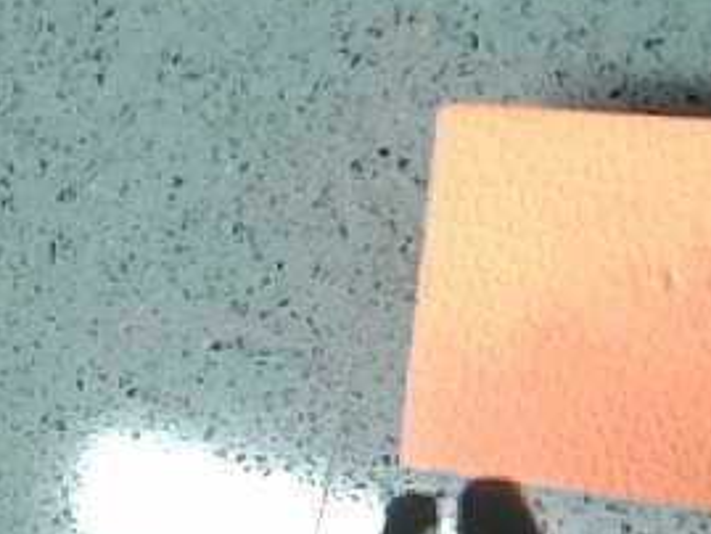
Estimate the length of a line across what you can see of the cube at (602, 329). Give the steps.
True size ≈ 5.9 cm
Edge pixels: (588, 489), (622, 115)
Size in pixels = √((622 - 588)² + (489 - 115)²) = 376 px
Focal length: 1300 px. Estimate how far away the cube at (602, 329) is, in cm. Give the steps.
Depth = focal length · true size / size in pixels = 1300 · 5.9 / 376 = 20.4 cm
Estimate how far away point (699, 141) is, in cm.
20.1
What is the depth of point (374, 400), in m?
0.275
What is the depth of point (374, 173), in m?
0.279
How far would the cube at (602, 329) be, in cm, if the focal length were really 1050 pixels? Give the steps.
Depth = focal length · true size / size in pixels = 1050 · 5.9 / 376 = 16.5 cm
